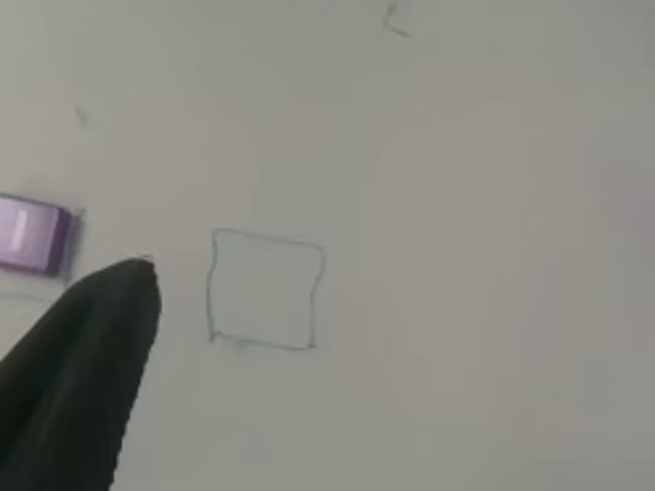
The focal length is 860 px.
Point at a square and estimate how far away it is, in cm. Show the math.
Pixel: (269, 269)
Endpoints: (208, 284), (316, 295)
Size in pixels = sqrt((316 - 208)**2 + (295 - 284)**2) = 109 px
Physical size ~ 4.8 cm
Depth = focal length * physical size / size in pixels = 860 * 4.8 / 109 = 37.9 cm
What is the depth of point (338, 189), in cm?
39.1
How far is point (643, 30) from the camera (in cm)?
40.8
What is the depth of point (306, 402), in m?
0.384
